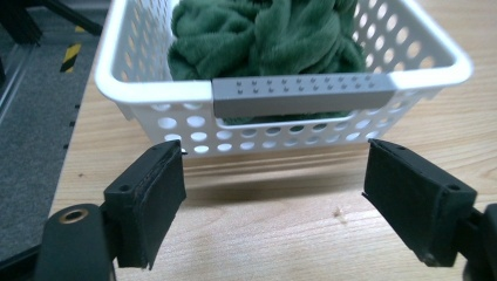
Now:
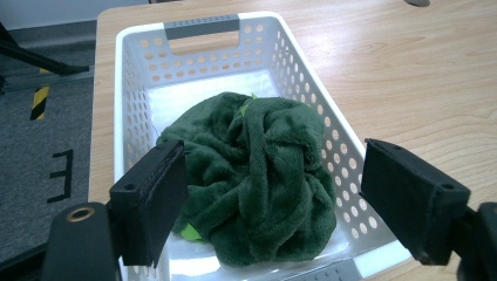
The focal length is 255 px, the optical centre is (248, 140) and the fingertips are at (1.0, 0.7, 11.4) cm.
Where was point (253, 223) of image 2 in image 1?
[269, 44]
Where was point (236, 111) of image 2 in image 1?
out of view
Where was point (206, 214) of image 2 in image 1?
[216, 52]
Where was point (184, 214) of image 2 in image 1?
[190, 65]
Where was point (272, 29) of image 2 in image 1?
out of view
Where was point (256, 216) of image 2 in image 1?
[273, 35]
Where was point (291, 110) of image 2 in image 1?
out of view
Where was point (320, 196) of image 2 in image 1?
[349, 54]
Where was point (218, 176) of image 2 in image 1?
[234, 28]
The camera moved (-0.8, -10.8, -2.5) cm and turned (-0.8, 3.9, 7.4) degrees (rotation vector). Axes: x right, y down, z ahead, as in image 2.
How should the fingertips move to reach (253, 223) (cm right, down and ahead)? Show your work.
Match in image 1: (269, 44)
Lens distortion: small
With the camera's turn undone = (269, 44) rotated by (0.8, -3.9, -7.4) degrees = (239, 39)
Parallax in y = 39 - 223 = -184 px
Pixels from centre = 39 - 140 = -101 px
Depth = (focal length * move down - pixels from centre * move ahead) / parallax = (255 * (-10.8) - (-101) * (-2.5)) / (-184) = (-2754 - 252.5) / (-184) = -3006.5 / (-184) = 16.3 cm
Right of the camera = (x - centre x) * depth / focal length = (253 - 248) * 16.3 / 255 = 0.3 cm
Down from the camera = (y - centre y) * depth / focal length = (223 - 140) * 16.3 / 255 = 5.3 cm
Offset = (right, down, depth) - fingertips = (0.3, 5.3, 16.3) - (1.0, 0.7, 11.4) = (-0.7, 4.6, 4.9) cm
Between the fingers? no
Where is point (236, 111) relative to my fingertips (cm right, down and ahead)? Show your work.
Match in image 1: out of view, so can't triangulate
Estimated depth: about 21.9 cm
Right of the camera = (x - centre x) * depth / focal length = (236 - 248) * 21.9 / 255 = -1.0 cm
Down from the camera = (y - centre y) * depth / focal length = (111 - 140) * 21.9 / 255 = -2.5 cm
Offset = (right, down, depth) - fingertips = (-1.0, -2.5, 21.9) - (1.0, 0.7, 11.4) = (-2.0, -3.2, 10.5) cm
Between the fingers? no
